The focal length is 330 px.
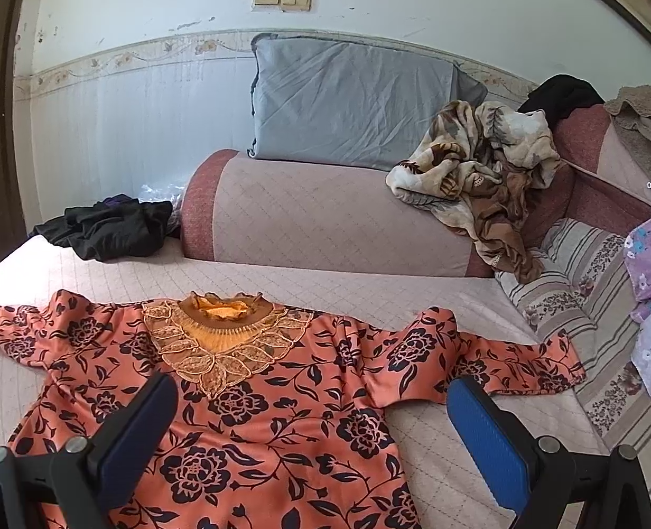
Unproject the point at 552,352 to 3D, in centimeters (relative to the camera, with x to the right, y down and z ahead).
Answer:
(41.4, 15.3, 46.7)

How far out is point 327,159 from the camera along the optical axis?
0.79m

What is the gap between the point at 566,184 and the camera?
671mm

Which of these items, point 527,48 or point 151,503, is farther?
point 527,48

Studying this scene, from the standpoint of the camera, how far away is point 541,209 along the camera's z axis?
0.70 m

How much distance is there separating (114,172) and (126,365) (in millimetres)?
839

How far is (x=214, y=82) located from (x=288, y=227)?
0.53 metres

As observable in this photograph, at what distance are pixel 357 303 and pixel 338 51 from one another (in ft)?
2.12

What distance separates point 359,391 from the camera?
1.225ft

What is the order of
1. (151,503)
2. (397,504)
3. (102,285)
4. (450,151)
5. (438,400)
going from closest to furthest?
(151,503) < (397,504) < (438,400) < (102,285) < (450,151)

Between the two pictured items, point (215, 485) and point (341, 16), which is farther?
point (341, 16)

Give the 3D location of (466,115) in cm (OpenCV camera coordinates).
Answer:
(37.5, -39.4, 73.7)

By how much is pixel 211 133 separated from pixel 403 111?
556 millimetres

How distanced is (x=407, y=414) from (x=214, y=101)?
926 millimetres

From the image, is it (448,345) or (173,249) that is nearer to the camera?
(448,345)

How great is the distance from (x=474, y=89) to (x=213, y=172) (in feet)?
2.53

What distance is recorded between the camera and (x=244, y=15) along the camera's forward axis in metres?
0.73

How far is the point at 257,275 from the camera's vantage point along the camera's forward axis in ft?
2.17

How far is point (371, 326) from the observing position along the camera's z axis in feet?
1.72

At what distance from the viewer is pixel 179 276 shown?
617 mm

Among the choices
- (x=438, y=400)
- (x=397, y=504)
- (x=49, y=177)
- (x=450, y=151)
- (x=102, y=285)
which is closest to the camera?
(x=397, y=504)

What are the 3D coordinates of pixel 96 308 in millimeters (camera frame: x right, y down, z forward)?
(-392, 73, 452)

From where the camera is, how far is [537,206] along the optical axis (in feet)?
2.28
